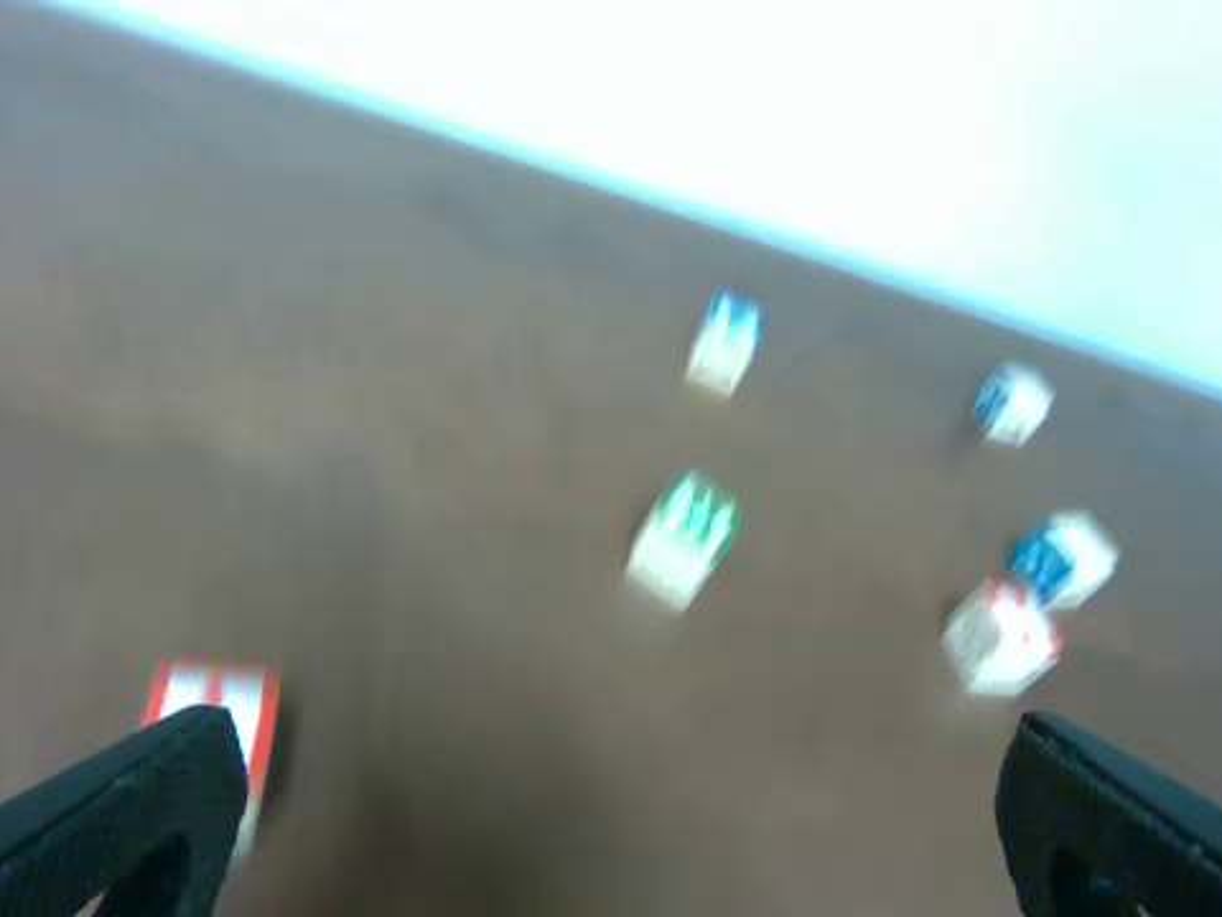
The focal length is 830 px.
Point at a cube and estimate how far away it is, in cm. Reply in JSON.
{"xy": [1019, 396], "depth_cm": 52.2}
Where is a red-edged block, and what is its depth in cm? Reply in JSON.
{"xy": [227, 686], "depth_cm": 21.3}
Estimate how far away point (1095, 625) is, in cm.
42.5
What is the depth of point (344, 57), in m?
0.55
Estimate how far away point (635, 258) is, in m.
0.53
